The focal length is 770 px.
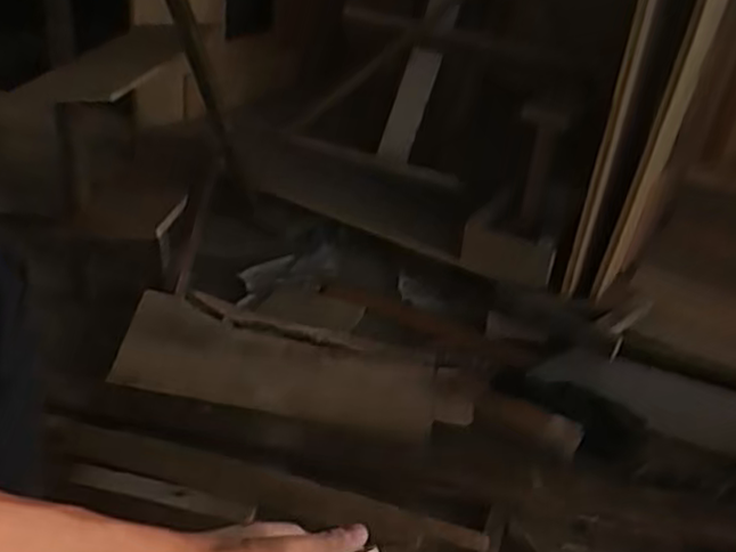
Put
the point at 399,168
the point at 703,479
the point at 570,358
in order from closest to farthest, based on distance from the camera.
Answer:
1. the point at 703,479
2. the point at 570,358
3. the point at 399,168

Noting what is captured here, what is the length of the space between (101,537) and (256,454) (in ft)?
1.522

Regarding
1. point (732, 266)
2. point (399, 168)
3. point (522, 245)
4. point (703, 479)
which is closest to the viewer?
point (703, 479)

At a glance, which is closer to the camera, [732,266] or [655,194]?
[655,194]

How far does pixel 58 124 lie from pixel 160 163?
0.557 feet

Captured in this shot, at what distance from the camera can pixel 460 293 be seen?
1287mm

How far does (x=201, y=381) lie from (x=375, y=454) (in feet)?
0.787

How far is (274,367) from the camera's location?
1.011 meters

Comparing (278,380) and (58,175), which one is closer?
(278,380)

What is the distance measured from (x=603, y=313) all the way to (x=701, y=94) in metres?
1.001

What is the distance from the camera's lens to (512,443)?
98.3 centimetres

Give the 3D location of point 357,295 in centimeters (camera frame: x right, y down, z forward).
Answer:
(-1.8, 3.2, 125.6)

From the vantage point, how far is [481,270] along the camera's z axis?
1.303 metres

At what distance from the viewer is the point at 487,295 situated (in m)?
1.269

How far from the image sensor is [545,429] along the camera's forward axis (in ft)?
3.295

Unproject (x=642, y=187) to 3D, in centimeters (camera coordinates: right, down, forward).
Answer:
(44.1, -14.2, 124.2)

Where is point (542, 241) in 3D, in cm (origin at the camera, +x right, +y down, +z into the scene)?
(28.3, -5.6, 125.1)

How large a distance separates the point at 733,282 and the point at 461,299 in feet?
2.464

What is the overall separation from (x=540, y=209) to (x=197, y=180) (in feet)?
1.865

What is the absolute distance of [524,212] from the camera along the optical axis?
133.2 cm

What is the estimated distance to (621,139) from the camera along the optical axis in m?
1.203

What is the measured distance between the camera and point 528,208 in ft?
4.364

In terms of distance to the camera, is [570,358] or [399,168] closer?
[570,358]
